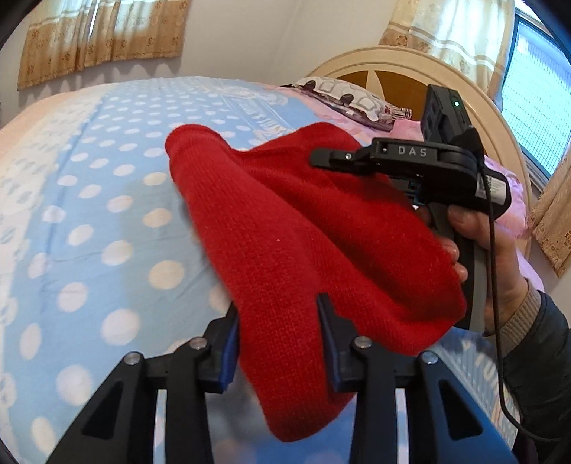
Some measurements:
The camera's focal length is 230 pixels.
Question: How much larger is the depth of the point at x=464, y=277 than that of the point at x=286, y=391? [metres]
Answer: 0.055

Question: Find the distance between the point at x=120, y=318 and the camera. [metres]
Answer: 0.120

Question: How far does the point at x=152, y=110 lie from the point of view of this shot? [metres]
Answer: 0.426

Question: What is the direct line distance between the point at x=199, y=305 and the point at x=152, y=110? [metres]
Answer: 0.516

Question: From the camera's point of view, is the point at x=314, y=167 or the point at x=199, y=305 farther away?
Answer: point at x=314, y=167

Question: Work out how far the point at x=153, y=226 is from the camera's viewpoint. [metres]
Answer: 0.191

